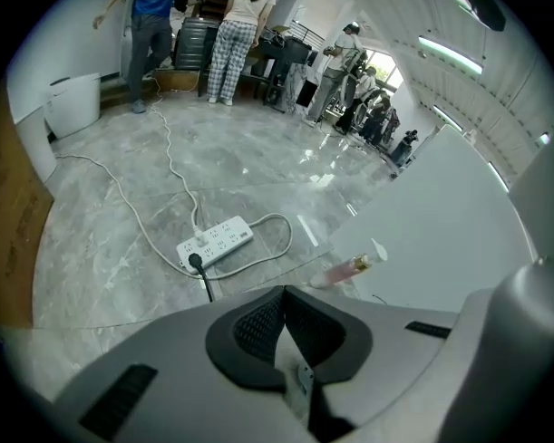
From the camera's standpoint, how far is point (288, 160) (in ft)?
2.746

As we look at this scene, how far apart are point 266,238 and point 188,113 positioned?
4.129 feet

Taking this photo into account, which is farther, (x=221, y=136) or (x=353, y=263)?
(x=221, y=136)

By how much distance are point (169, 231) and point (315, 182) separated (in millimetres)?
763

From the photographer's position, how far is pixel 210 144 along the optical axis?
0.679 metres

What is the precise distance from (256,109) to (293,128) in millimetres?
571

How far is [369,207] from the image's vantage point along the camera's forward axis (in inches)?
15.48

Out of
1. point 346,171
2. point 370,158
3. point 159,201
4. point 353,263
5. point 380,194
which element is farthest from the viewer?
point 370,158

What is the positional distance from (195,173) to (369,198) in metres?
1.188

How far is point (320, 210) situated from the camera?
2.149 ft

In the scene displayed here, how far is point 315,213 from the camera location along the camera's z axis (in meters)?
0.631

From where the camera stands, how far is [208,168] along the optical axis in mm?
569

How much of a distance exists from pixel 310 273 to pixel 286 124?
61.51 inches

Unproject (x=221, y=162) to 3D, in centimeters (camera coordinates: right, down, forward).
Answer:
(-27.3, -29.0, 61.9)

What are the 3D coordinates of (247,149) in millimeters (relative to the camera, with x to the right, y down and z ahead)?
(-180, -428, 756)

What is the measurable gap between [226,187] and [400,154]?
5.962m

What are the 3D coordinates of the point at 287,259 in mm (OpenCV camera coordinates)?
(36, 129, 450)

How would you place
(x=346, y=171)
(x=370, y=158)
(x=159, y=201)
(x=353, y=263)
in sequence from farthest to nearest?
1. (x=370, y=158)
2. (x=346, y=171)
3. (x=159, y=201)
4. (x=353, y=263)

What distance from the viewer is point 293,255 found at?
46.5 cm

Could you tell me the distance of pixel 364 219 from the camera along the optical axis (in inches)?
16.42

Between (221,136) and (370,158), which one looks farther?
(370,158)

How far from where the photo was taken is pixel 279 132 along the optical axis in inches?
43.55

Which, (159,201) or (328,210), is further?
(328,210)
